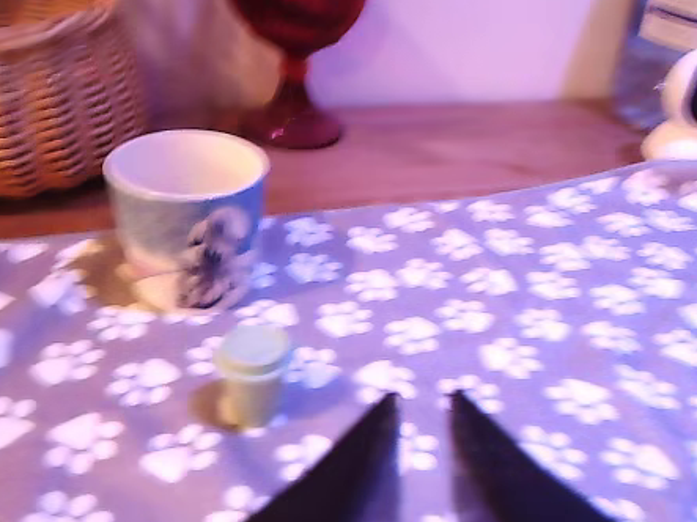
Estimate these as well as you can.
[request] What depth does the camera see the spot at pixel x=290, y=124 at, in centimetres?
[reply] Approx. 61.4 cm.
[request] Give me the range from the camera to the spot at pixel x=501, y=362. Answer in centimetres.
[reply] Approx. 39.3 cm.
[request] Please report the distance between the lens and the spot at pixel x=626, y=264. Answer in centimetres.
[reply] Approx. 48.7 cm.
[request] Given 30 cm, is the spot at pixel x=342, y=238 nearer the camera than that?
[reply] No.
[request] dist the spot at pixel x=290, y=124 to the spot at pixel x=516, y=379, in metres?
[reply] Approx. 0.327 m.
